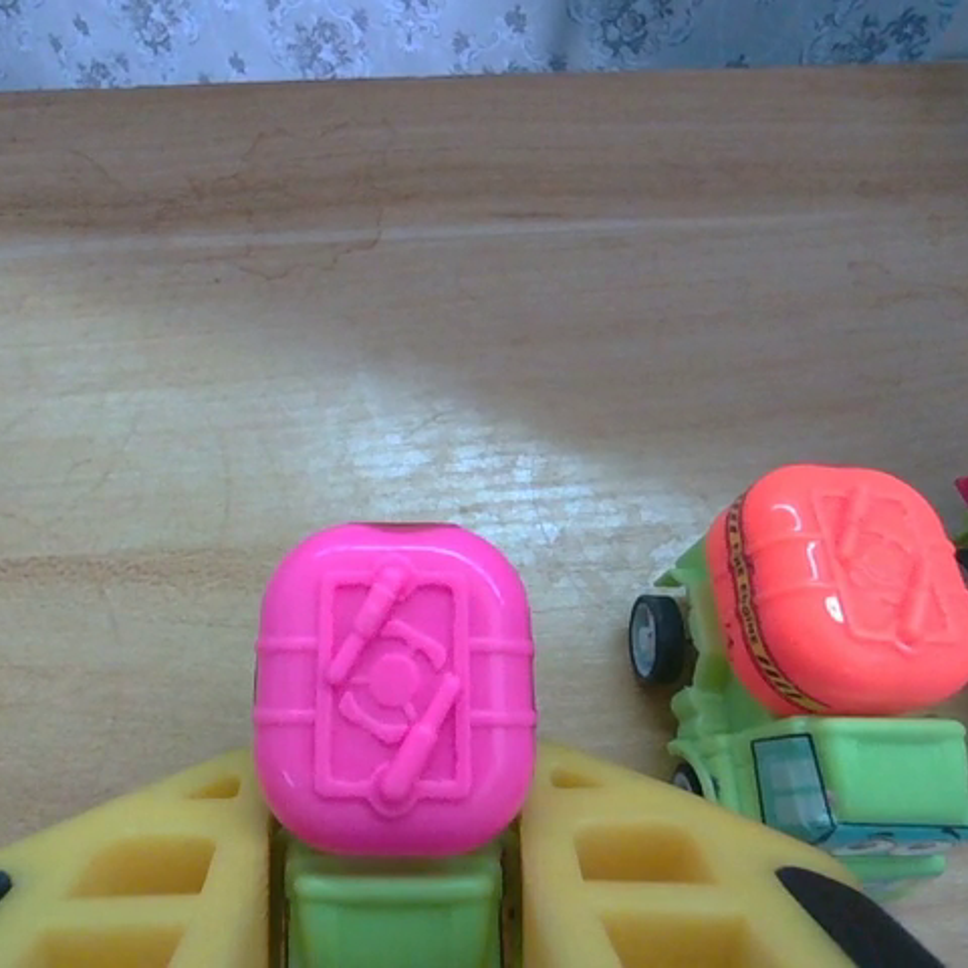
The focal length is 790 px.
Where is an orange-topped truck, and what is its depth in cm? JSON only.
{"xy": [819, 610], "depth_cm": 8.6}
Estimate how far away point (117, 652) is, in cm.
12.0
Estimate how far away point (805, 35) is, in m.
0.37
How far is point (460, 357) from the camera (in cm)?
14.7
